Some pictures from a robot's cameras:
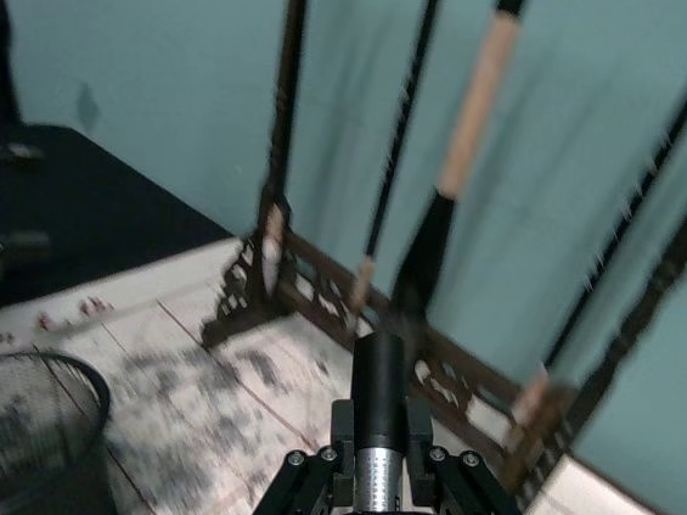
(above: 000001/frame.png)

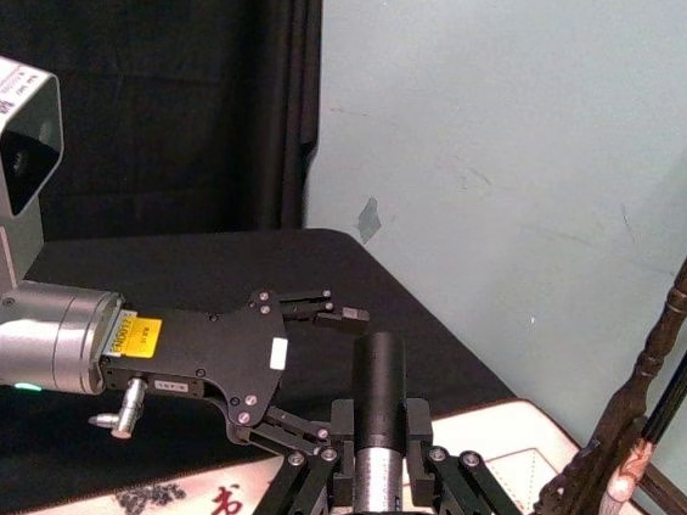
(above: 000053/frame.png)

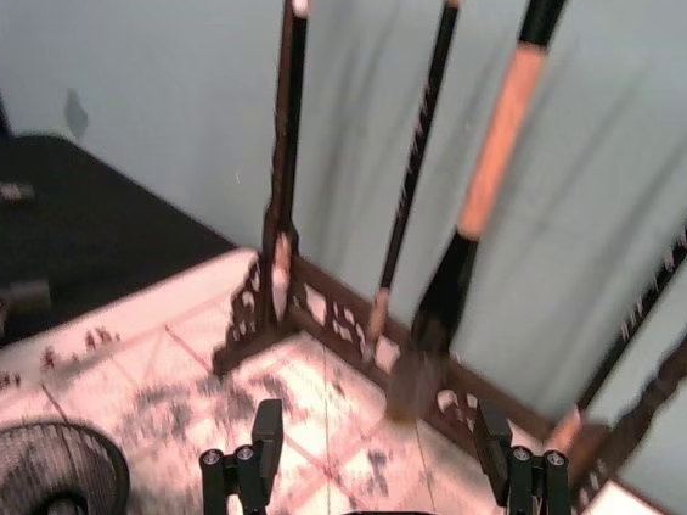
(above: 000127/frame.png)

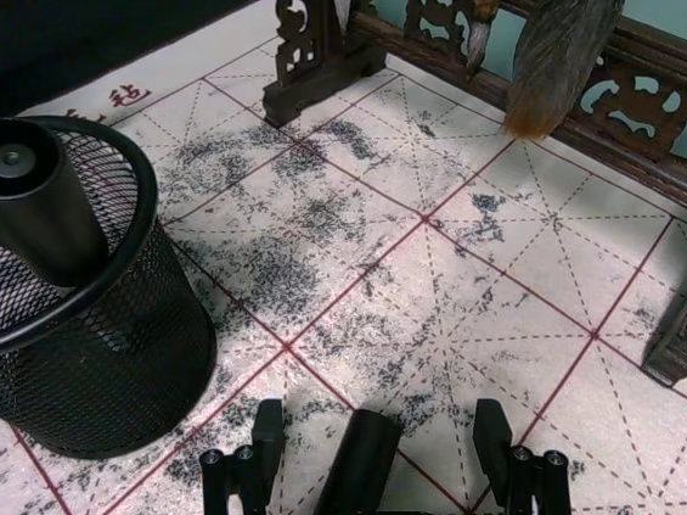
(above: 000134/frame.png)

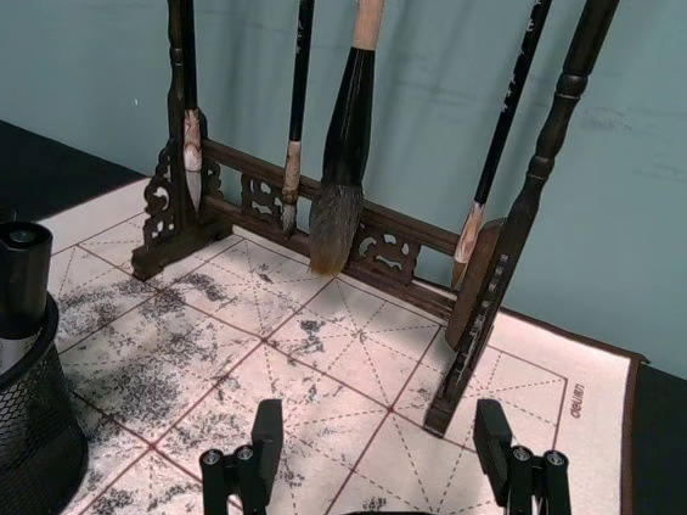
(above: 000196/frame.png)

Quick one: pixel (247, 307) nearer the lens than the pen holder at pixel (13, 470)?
no
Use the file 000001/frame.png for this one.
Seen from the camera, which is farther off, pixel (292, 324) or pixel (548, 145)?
pixel (292, 324)
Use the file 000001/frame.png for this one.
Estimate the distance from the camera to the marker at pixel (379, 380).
16 cm
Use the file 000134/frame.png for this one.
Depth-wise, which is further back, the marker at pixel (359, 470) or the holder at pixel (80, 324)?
the marker
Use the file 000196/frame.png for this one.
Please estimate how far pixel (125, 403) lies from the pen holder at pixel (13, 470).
8 cm
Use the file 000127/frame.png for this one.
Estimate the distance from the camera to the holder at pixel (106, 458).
22 cm
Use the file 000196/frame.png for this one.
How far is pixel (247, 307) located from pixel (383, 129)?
18 cm
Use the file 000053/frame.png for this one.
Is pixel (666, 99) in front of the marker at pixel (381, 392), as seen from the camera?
no
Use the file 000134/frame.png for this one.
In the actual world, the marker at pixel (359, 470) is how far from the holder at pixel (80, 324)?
10 cm
